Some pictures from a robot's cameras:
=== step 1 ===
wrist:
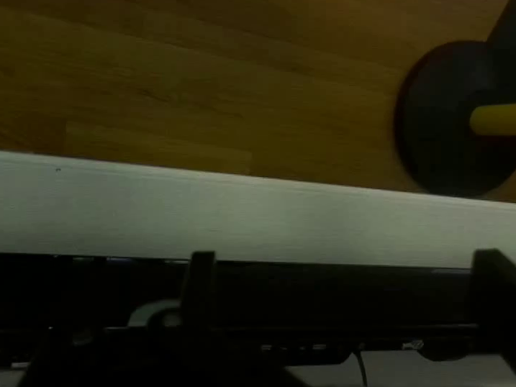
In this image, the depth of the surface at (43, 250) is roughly 0.383m.
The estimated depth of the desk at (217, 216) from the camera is 0.420m.
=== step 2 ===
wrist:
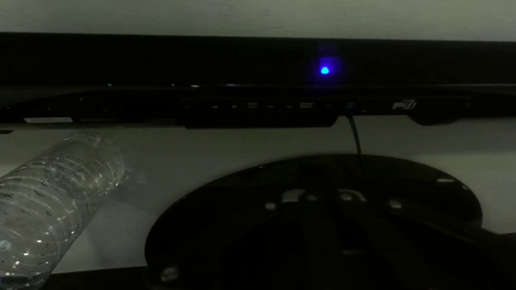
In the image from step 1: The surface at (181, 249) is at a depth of 0.414m.
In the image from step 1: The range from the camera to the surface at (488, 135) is 1.305m.
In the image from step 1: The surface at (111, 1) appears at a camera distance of 1.029m.
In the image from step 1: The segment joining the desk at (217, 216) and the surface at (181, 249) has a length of 0.039m.
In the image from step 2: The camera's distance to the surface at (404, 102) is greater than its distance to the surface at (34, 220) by 0.043m.
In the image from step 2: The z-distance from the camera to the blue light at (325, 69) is 0.225m.
